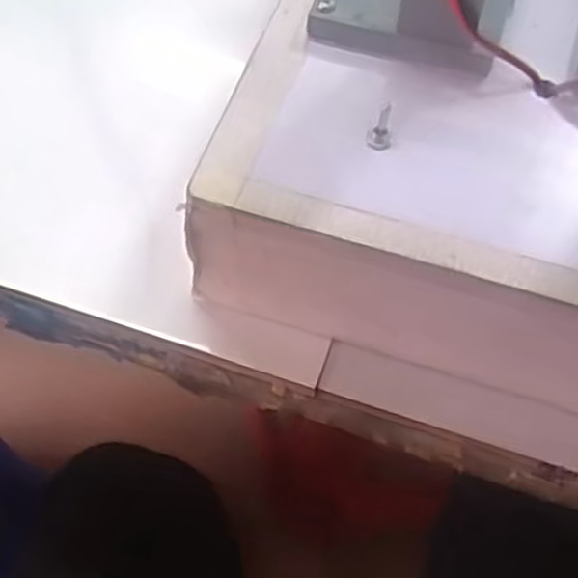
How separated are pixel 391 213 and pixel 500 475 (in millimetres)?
116

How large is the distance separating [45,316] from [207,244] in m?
0.094

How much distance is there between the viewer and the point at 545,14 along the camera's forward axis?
0.304m

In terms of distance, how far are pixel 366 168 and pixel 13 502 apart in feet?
1.492

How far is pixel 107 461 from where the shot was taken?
2.006ft

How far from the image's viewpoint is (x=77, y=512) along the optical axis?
599 millimetres

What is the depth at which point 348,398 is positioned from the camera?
304 mm

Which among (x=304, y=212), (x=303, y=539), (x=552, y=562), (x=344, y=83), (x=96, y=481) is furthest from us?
(x=303, y=539)

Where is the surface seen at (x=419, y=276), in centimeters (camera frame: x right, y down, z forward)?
(4.2, -0.4, 25.2)

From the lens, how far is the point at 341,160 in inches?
10.46

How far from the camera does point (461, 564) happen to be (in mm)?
556

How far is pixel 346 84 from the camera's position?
0.282 metres

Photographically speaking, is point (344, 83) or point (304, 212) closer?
point (304, 212)

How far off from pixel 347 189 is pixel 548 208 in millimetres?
66

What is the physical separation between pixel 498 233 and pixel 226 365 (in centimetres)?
12.1

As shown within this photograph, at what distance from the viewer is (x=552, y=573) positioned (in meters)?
0.500

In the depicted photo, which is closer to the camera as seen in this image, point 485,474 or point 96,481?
point 485,474

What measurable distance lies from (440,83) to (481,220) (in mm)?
60

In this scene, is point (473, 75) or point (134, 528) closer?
point (473, 75)

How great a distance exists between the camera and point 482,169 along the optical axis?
0.875ft

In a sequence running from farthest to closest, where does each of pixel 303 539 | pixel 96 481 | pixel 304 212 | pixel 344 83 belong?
pixel 303 539
pixel 96 481
pixel 344 83
pixel 304 212

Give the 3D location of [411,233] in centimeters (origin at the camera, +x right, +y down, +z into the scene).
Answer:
(4.0, -1.8, 25.2)

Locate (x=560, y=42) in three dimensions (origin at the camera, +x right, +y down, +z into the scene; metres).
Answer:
(0.101, -0.091, 0.295)
